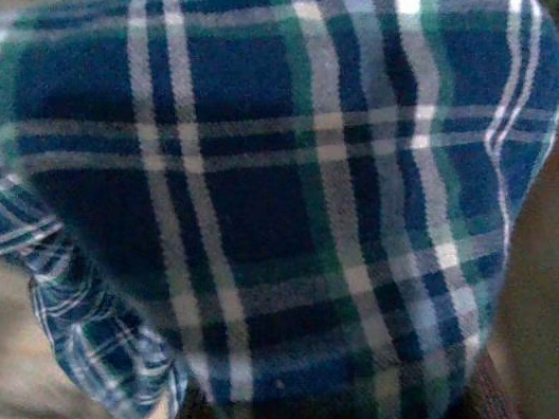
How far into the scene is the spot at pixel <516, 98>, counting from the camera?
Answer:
approx. 0.066 meters
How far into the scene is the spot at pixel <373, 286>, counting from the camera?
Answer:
approx. 0.064 meters
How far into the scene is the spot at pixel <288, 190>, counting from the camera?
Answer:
approx. 0.063 meters
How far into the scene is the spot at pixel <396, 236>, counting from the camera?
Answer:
approx. 0.064 meters
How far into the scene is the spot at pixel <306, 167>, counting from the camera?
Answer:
approx. 0.062 meters
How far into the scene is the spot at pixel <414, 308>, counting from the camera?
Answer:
approx. 0.064 meters
